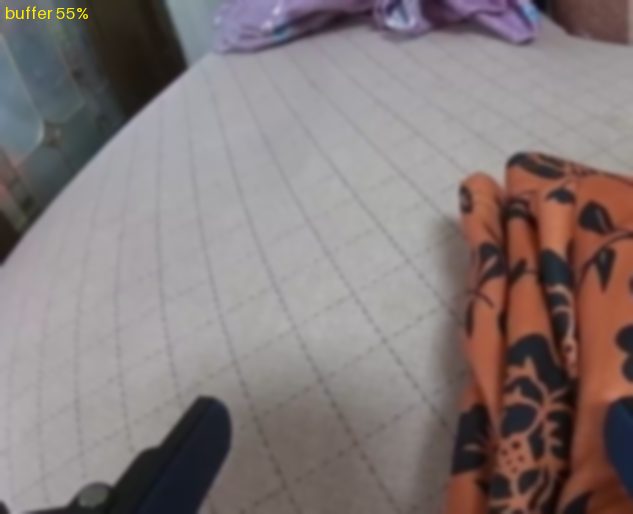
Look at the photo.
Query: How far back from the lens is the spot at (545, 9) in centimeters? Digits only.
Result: 49.0
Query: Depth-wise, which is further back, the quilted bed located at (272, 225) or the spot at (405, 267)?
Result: quilted bed located at (272, 225)
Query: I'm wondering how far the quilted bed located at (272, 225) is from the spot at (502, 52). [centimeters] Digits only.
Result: 31.3
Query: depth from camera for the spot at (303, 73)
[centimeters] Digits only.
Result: 46.4
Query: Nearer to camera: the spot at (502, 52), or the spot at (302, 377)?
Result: spot at (302, 377)
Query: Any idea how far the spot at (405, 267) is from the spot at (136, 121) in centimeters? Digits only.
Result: 46.4
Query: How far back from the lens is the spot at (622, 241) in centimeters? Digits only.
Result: 13.0
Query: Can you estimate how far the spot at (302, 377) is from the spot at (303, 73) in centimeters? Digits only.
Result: 37.1
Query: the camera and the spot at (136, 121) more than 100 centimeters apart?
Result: No
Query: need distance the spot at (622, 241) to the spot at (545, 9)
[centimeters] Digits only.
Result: 53.9
